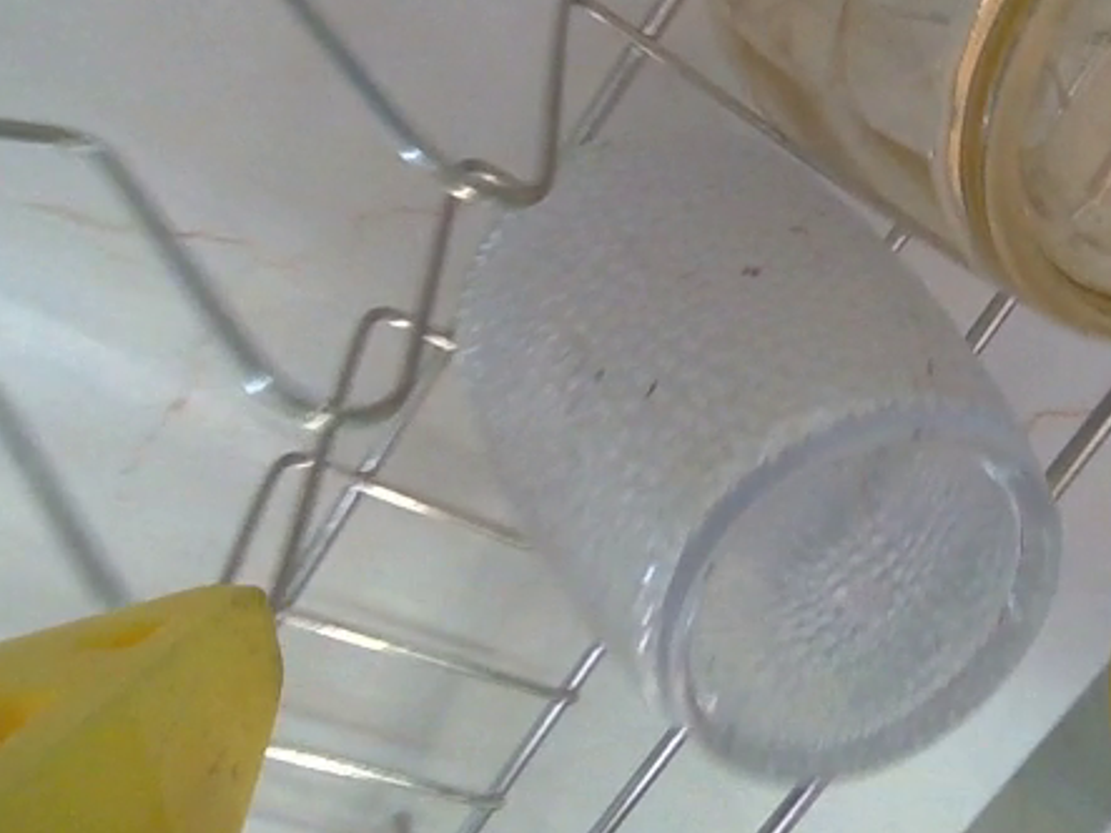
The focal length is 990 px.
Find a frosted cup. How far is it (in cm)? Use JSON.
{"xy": [741, 488], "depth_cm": 10.1}
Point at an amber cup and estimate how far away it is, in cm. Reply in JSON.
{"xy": [1089, 11], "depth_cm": 9.1}
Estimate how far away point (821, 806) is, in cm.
27.4
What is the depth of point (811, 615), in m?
0.108
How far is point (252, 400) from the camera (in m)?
0.191
